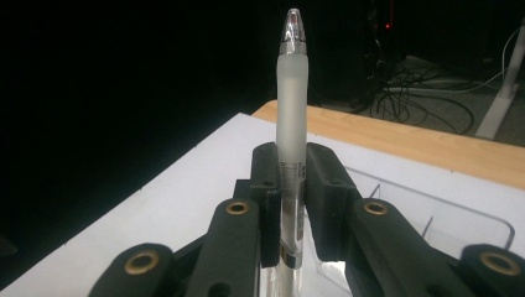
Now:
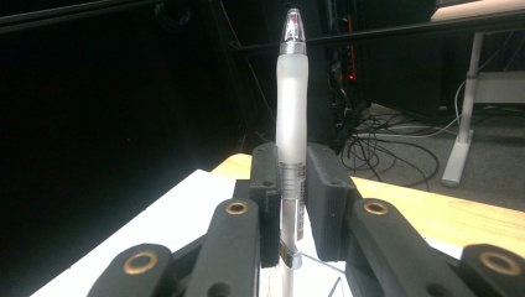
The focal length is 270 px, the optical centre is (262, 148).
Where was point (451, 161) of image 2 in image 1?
[488, 117]
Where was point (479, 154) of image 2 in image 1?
[521, 110]
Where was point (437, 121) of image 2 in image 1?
[479, 75]
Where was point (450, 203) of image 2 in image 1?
[480, 145]
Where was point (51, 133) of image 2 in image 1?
[98, 80]
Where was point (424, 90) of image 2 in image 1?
[468, 41]
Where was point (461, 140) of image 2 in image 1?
[502, 95]
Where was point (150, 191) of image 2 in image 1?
[186, 138]
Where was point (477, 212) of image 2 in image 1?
[506, 153]
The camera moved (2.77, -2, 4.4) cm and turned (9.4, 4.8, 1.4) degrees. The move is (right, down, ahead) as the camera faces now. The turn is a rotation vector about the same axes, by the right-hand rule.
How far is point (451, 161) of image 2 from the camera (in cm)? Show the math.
Match in image 1: (488, 117)
Lens distortion: small
Without the rotation = (488, 117) rotated by (-9.4, -4.8, -1.4) degrees = (450, 157)
Disparity in y = 157 - 161 = -4 px, too small to triangulate
Estimated depth ~ 132.7 cm
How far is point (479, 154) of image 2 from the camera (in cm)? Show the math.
Match in image 1: (521, 110)
Lens distortion: small
Without the rotation = (521, 110) rotated by (-9.4, -4.8, -1.4) degrees = (478, 150)
Disparity in y = 150 - 154 = -4 px, too small to triangulate
Estimated depth ~ 137.7 cm
